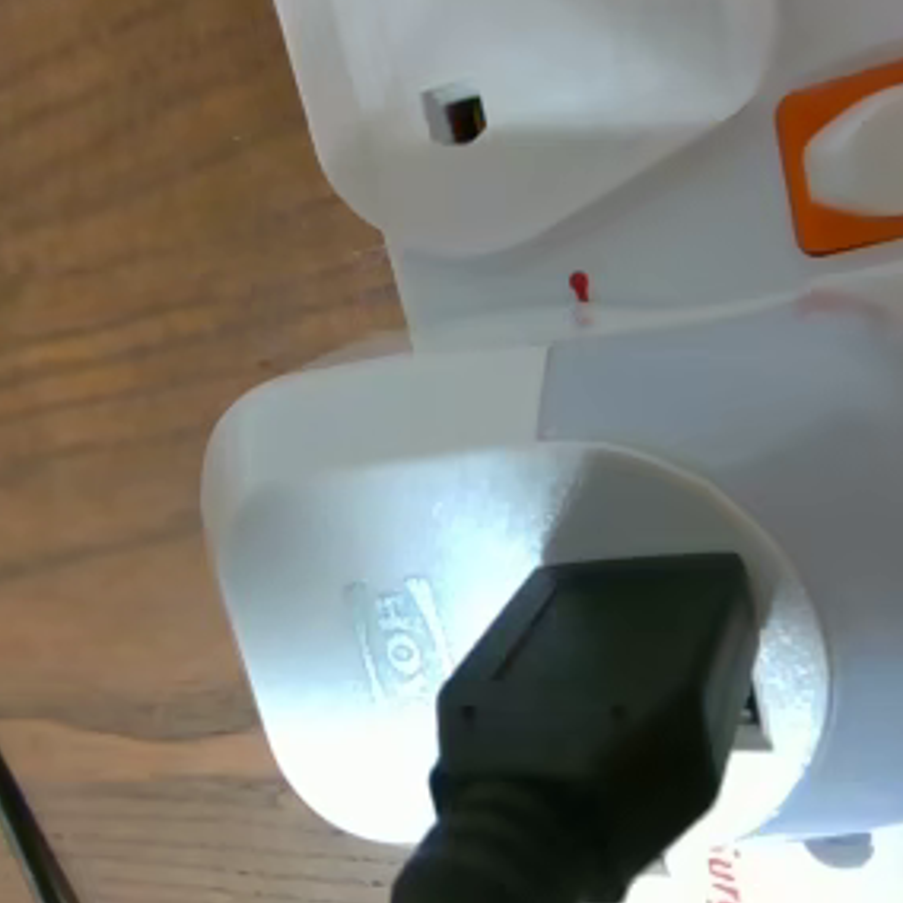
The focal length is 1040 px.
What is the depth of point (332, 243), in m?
0.146
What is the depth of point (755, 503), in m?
0.074
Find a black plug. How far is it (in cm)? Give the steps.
Location: (599, 691)
Opposite edges: (439, 753), (698, 816)
Span in the image = √((698 - 439)² + (816 - 753)²) = 267 px
Real span ≈ 1.4 cm
Depth = focal length · real span / span in the image = 1040 · 1.4 / 267 = 5.5 cm
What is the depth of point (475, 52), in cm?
10.1
